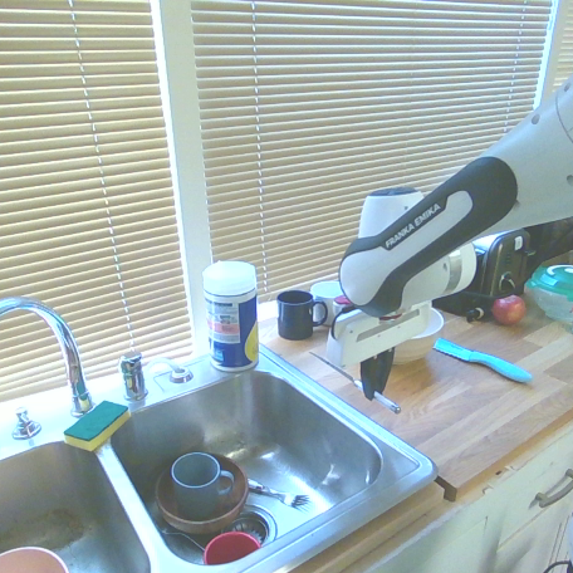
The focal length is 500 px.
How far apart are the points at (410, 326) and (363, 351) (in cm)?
10.5
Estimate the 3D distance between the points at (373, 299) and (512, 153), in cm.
21.4
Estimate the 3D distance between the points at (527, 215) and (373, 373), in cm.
40.8
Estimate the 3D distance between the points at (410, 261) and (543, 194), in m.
0.141
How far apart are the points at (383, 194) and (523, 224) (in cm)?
23.7
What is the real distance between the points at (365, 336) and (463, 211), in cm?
31.2
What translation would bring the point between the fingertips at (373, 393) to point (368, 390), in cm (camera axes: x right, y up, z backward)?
-1.2, 0.9, 1.3
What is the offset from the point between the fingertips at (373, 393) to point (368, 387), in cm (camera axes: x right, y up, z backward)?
-1.3, 1.4, 1.7
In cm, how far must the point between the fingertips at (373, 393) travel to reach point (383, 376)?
4.1
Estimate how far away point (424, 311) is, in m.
0.813
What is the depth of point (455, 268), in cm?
61.6
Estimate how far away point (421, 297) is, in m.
0.616
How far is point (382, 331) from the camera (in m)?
0.772
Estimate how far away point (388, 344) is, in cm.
79.3
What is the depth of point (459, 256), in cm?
61.7
